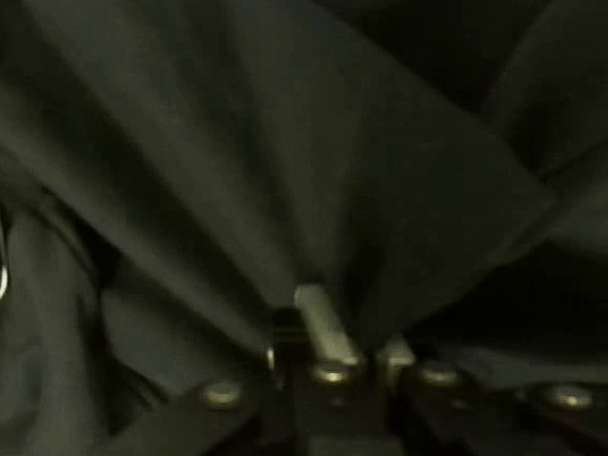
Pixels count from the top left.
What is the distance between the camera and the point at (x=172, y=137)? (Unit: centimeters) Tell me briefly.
19.7 cm or so.
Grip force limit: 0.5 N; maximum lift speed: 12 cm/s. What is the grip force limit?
0.5 N
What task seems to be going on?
Gripping or handling dark cloth.
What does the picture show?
A dim close-up of dark, folded fabric, with a gripper's jaws and round metal screws along the bottom edge.
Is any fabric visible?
Yes, dark folded fabric.
